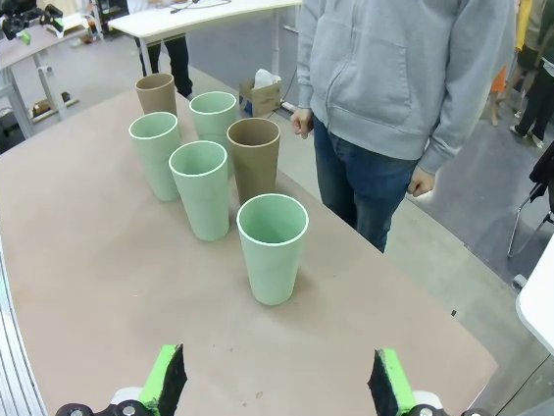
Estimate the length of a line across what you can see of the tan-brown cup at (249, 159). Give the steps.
Physical size ≈ 7.4 cm
Edge pixels: (233, 162), (278, 155)
Size in pixels = √((278 - 233)² + (162 - 155)²) = 46 px
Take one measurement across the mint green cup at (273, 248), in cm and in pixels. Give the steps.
Physical size ≈ 7.7 cm
Edge pixels: (244, 254), (303, 243)
Size in pixels = √((303 - 244)² + (254 - 243)²) = 60 px
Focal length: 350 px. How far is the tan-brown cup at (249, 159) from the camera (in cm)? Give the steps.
Distance from the camera = focal length × physical size / size in pixels = 350 × 7.4 / 46 = 56.3 cm
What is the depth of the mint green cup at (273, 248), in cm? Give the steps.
Distance from the camera = focal length × physical size / size in pixels = 350 × 7.7 / 60 = 44.9 cm
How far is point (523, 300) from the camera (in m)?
0.516
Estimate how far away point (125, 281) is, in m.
0.576
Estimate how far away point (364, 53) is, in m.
0.613
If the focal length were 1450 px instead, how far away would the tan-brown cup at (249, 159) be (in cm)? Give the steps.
Distance from the camera = focal length × physical size / size in pixels = 1450 × 7.4 / 46 = 233.3 cm
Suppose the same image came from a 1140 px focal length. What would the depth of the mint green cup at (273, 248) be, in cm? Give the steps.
Distance from the camera = focal length × physical size / size in pixels = 1140 × 7.7 / 60 = 146.3 cm
